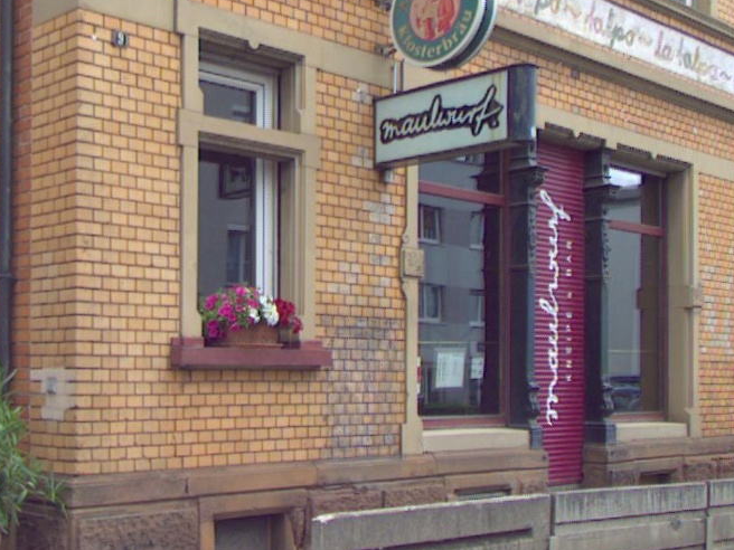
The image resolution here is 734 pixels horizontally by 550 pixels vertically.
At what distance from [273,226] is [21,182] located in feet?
6.42

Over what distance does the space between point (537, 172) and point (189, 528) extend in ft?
16.1

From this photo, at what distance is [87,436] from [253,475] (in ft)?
4.49

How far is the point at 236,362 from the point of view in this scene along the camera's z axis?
291 inches

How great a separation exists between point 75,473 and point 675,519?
4.27 m

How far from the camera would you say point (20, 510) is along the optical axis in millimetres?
6674

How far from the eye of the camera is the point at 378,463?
27.6 feet

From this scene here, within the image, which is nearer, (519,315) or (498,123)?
(498,123)

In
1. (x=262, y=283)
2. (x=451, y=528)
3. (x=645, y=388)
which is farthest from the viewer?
(x=645, y=388)

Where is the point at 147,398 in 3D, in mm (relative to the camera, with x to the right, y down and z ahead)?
(-1375, 744, 6857)

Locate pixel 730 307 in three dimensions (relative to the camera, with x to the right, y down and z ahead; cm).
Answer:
(386, 37, 1313)

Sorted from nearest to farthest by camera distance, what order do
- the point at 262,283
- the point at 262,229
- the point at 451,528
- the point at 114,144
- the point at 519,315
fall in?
the point at 451,528, the point at 114,144, the point at 262,283, the point at 262,229, the point at 519,315

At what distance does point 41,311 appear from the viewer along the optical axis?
6770mm

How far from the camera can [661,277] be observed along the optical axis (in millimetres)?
12809

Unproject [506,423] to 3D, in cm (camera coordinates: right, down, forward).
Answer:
(119, 127, 1017)

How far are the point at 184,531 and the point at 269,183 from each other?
2.56m

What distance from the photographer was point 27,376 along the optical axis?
683 cm

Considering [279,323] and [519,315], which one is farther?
[519,315]

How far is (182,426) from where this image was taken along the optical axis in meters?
7.03

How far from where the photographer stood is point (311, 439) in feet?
26.2

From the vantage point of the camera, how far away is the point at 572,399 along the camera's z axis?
36.2 feet

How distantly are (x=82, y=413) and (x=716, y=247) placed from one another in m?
8.50
